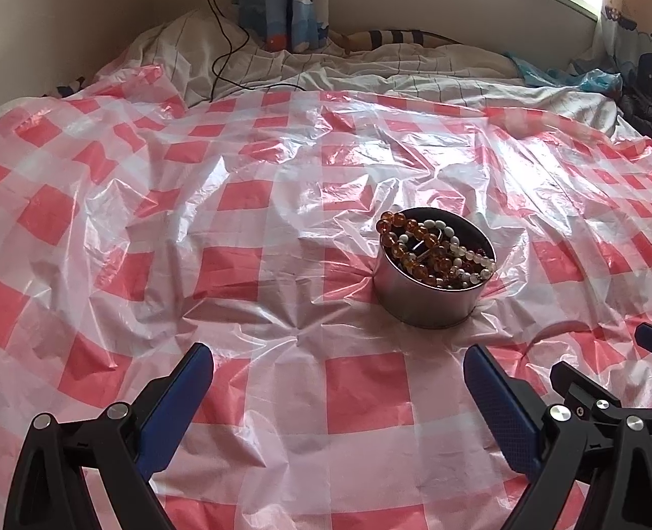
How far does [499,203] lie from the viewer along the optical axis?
334mm

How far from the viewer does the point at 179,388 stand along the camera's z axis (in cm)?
8.9

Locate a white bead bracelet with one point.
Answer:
[470,259]

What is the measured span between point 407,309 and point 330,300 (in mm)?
62

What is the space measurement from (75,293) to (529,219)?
0.479 metres

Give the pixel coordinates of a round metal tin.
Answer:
(426, 301)

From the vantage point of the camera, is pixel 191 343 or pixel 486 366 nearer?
pixel 486 366

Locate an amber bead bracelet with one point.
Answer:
[397, 233]

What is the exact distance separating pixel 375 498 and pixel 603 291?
30.4 centimetres

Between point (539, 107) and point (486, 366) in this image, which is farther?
point (539, 107)

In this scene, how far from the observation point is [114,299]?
234 millimetres

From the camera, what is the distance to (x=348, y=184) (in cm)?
35.6

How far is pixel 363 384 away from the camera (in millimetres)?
200

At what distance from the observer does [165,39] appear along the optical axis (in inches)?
20.29

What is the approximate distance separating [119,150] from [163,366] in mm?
297

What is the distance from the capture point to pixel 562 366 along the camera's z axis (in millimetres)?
127

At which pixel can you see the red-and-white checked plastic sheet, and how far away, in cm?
(258, 213), 30.6 cm

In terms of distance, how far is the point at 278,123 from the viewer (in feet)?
1.567

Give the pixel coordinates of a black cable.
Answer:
(229, 47)

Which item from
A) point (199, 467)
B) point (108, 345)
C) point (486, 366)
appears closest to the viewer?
point (486, 366)

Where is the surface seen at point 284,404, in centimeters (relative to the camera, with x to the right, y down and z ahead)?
(-2.8, 9.3, 19.3)

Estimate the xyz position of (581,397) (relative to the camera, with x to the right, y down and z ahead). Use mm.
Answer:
(126, 67, 104)
